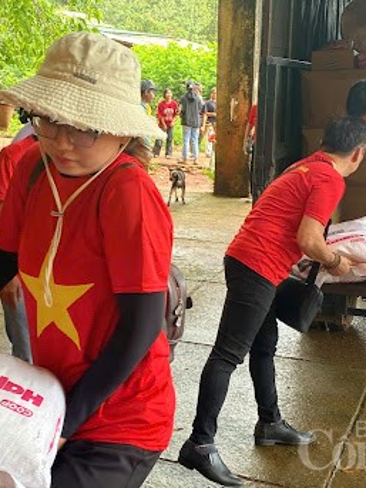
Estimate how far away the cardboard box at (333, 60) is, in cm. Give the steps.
Edge pixels: (311, 59), (355, 57)
Actual span ≈ 33.6 cm
Span in pixels = √((355 − 311)² + (59 − 57)²) = 44 px
Focal length ≈ 780 px
Distance from the camera = focal length × actual span / span in pixels = 780 × 33.6 / 44 = 595.6 cm
